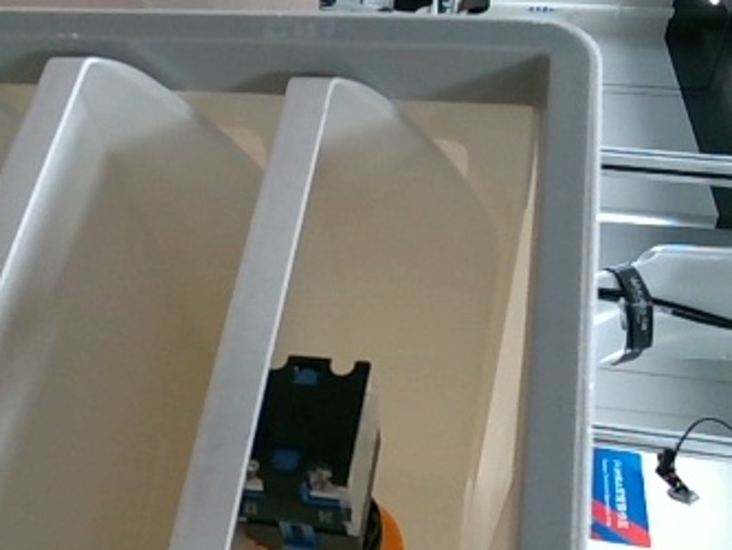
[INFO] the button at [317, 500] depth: 182 mm.
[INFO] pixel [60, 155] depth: 213 mm.
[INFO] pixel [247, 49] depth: 229 mm.
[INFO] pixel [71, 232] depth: 221 mm.
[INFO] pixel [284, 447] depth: 183 mm.
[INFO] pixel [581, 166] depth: 203 mm.
